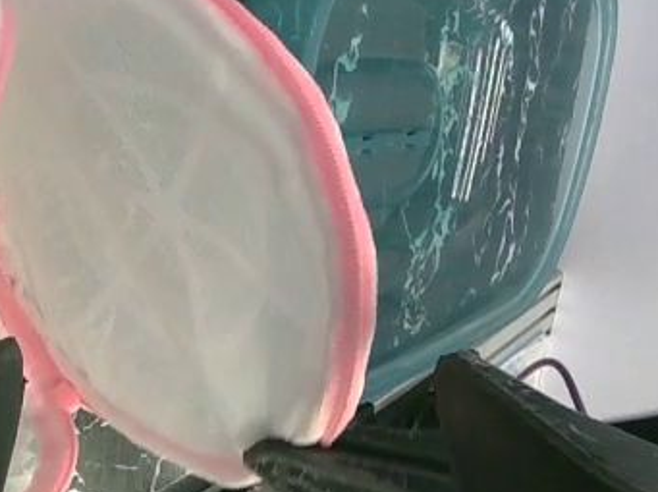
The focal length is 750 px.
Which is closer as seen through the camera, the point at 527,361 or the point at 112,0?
the point at 112,0

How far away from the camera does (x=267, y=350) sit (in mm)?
190

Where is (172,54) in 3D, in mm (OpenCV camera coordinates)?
(-33, -41, 159)

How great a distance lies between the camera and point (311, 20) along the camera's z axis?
0.292 meters

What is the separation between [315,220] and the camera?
6.42 inches

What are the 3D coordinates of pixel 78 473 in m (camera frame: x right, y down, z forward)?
(-0.125, 0.114, 0.361)

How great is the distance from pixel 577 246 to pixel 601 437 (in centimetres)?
80.2

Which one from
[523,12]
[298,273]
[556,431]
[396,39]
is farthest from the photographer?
[523,12]

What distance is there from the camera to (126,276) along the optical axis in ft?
0.664

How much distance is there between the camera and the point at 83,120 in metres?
0.179

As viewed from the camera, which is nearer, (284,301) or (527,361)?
(284,301)

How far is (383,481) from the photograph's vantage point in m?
0.190

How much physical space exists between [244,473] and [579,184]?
0.450m

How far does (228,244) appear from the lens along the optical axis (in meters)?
0.181

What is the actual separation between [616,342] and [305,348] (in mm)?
769

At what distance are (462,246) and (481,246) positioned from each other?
0.117ft

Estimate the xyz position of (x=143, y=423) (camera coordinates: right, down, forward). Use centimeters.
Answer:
(-5.7, 5.5, 22.5)

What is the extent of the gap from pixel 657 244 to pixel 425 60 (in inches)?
16.63

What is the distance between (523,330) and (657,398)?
0.170m

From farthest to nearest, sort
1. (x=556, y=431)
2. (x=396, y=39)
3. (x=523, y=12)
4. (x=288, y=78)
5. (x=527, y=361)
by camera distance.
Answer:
(x=527, y=361) → (x=523, y=12) → (x=396, y=39) → (x=288, y=78) → (x=556, y=431)

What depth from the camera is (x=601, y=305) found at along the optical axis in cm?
87.3

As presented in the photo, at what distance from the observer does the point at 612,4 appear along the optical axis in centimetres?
52.8
